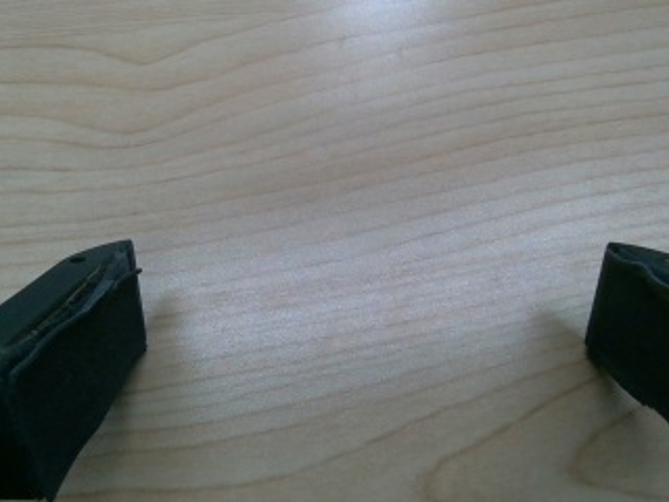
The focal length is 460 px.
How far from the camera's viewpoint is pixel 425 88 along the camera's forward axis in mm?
162

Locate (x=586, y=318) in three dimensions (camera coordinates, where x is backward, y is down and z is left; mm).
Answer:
(-137, 20, -74)

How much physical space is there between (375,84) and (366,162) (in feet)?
0.10

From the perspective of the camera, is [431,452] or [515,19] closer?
[431,452]

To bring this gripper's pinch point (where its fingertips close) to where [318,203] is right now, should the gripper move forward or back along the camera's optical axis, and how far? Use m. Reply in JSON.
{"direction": "forward", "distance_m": 0.031}

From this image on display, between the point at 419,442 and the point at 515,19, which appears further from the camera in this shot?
the point at 515,19

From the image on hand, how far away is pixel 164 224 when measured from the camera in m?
0.14

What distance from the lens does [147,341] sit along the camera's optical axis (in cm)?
12.9

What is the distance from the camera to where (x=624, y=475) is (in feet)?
0.40

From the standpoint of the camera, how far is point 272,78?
6.34 inches

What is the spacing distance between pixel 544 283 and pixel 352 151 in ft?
0.24

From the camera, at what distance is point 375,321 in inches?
5.26

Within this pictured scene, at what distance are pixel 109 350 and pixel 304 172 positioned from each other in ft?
0.28

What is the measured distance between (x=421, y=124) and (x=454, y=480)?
110mm

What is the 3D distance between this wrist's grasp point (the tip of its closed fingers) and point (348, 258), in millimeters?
26

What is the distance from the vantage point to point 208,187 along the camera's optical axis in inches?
5.75

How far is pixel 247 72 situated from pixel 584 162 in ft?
0.39

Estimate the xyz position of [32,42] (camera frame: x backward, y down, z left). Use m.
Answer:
(-0.165, -0.078, 0.114)

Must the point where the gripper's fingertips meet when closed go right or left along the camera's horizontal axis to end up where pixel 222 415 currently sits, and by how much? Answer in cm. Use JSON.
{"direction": "left", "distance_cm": 3.6}

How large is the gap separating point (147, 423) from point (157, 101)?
0.11 metres

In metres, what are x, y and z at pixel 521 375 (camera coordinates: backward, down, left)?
(-0.130, 0.035, -0.053)

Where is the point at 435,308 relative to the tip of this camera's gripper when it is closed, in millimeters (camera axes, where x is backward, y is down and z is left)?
(-22, 9, -24)

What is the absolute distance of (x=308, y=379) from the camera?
128 mm

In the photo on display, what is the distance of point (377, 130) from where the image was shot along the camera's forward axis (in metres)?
0.15
